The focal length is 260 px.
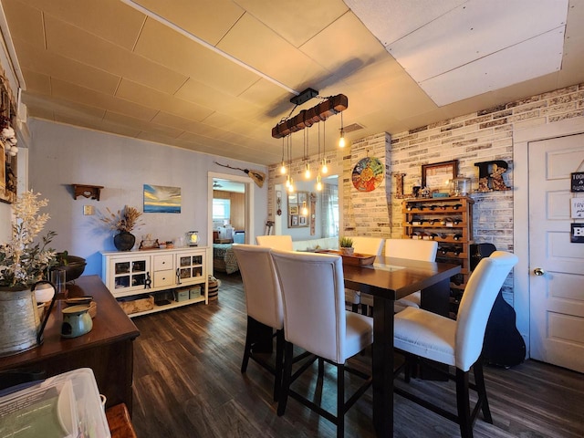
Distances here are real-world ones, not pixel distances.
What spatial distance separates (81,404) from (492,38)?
2701mm

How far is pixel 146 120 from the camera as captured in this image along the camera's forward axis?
10.1 ft

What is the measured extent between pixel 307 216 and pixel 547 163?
5303mm

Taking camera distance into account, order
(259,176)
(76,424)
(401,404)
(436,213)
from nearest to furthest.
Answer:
1. (76,424)
2. (401,404)
3. (436,213)
4. (259,176)

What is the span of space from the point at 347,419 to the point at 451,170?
273cm

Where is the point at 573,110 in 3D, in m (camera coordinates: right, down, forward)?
(2.48, -0.95, 2.27)

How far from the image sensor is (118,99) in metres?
2.54

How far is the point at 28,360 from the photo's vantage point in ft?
2.89

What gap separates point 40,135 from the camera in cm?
307

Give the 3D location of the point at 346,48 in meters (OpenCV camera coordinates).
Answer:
(0.38, -1.19, 1.81)

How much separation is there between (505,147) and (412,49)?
5.35 feet

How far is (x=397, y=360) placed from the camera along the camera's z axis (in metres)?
2.44

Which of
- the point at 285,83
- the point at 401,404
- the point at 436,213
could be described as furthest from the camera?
the point at 436,213

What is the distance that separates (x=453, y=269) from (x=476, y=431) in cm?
102

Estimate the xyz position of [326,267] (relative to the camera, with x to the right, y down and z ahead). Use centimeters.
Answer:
(19, 27, 140)

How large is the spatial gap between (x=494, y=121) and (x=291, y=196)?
4671 mm

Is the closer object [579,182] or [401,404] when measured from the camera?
[401,404]

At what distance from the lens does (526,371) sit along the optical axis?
2242 millimetres

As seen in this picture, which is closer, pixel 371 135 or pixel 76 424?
pixel 76 424

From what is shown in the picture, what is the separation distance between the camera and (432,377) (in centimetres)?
208

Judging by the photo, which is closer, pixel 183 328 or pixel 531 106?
pixel 531 106

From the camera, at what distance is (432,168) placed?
10.3 feet

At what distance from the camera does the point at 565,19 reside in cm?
156
